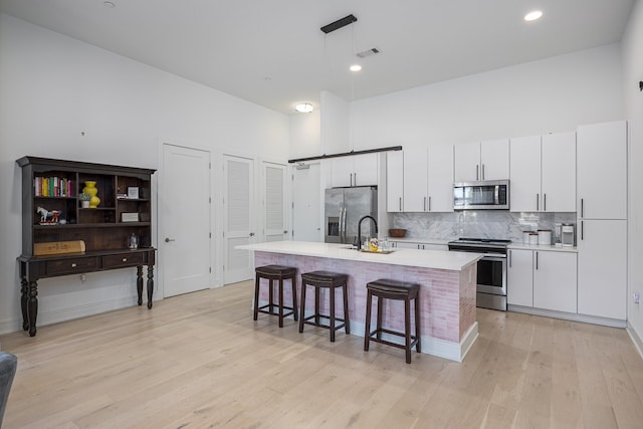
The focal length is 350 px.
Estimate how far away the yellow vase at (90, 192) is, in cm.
424.2
